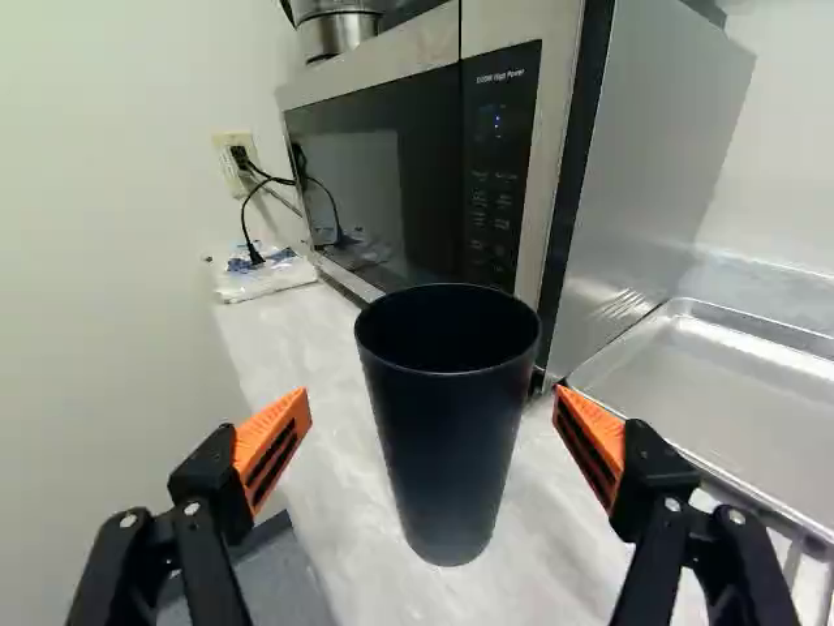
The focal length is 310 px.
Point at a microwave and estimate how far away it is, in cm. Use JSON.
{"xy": [403, 157], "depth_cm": 28.7}
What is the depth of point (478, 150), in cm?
22.0
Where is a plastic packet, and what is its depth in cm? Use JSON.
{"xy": [265, 273], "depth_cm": 60.6}
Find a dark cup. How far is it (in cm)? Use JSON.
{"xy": [450, 431], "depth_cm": 13.1}
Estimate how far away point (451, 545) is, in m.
0.189
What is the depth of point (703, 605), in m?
0.177
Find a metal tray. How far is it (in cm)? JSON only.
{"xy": [729, 371], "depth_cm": 36.3}
